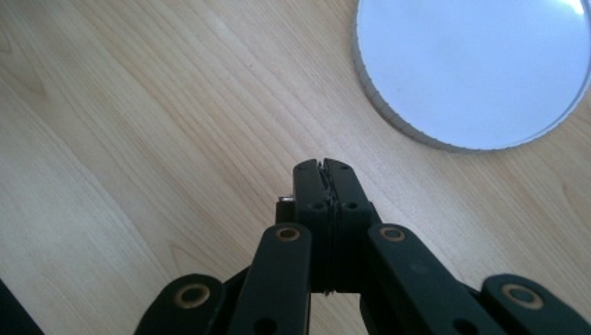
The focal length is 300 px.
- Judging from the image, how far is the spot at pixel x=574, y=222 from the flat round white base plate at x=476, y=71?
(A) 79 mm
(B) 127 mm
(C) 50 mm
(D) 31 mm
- (B)
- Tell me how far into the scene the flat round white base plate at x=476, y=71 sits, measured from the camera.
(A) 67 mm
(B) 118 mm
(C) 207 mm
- (C)
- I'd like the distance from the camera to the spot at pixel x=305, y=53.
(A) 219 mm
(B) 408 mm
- (A)
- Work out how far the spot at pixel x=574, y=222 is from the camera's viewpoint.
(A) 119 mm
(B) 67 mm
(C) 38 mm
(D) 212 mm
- (D)
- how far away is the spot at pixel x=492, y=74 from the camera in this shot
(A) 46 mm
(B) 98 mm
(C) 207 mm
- (C)
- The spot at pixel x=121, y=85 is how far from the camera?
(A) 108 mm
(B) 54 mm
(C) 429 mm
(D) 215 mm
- (D)
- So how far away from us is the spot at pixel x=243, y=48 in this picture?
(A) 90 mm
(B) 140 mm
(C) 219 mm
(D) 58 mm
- (C)
